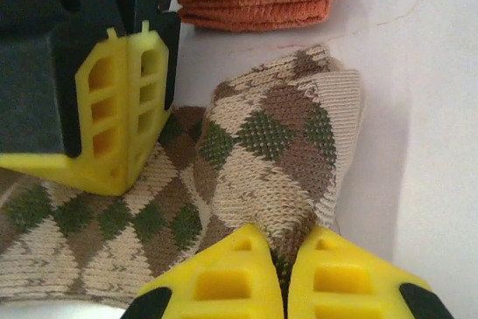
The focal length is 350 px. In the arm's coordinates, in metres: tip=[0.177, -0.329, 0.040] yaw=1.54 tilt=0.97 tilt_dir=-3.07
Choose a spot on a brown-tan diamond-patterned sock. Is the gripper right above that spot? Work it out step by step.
Brown-tan diamond-patterned sock: at (272, 148)
Spot straight below the gripper: (286, 248)
Gap right in the picture ≈ -0.001 m
Gap up in the picture ≈ 0.024 m
Picture right, in the arm's axes = (cos(yaw), sin(yaw)) = (cos(1.54), sin(1.54)) = (0.031, 1.000)
Picture up, in the arm's axes = (-sin(yaw), cos(yaw)) = (-1.000, 0.031)
Move = gap right × picture right + gap up × picture up = -0.001 × (0.031, 1.000) + 0.024 × (-1.000, 0.031) = (-0.024, 0.000) m
Goal = tip + move = (0.177, -0.329) + (-0.024, 0.000) = (0.153, -0.329) m
Distance to move = √((-0.024)² + 0.000²) = 0.024 m
Lined up (within 0.02 m)? 0.024 ≥ 0.02, so no
